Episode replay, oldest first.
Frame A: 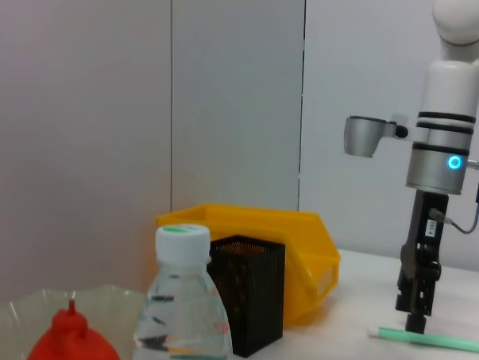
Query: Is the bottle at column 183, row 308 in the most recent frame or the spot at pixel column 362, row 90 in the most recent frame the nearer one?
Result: bottle at column 183, row 308 in the most recent frame
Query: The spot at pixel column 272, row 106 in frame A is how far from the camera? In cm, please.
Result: 92.1
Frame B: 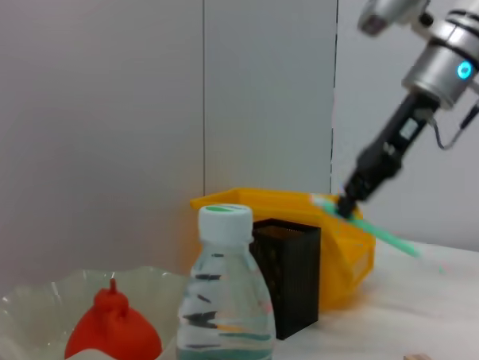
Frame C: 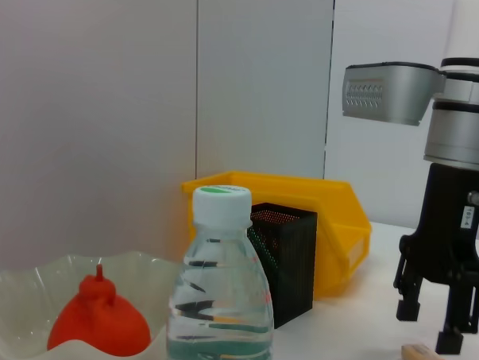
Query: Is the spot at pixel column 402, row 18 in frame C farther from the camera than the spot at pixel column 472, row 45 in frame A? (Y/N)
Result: Y
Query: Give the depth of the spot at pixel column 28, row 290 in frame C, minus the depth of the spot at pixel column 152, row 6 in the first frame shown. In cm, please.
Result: -16.2
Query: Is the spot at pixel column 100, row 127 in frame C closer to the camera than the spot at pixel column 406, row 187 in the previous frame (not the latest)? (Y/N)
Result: Y
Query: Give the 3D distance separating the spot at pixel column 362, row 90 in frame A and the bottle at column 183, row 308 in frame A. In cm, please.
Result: 77.6
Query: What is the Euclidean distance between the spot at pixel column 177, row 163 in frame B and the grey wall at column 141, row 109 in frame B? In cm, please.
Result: 9.5
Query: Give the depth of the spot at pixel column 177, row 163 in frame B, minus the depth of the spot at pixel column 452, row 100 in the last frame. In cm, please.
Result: 31.2
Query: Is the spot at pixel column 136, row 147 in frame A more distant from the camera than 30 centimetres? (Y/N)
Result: Y
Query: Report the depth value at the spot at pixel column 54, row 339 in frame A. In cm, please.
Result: 41.4
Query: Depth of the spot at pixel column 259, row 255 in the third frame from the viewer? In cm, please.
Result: 49.3
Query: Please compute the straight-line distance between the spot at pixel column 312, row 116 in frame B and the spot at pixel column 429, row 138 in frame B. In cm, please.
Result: 22.0
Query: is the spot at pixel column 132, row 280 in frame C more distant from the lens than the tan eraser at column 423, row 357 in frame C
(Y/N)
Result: Y
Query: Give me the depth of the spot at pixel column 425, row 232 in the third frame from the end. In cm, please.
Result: 50.0
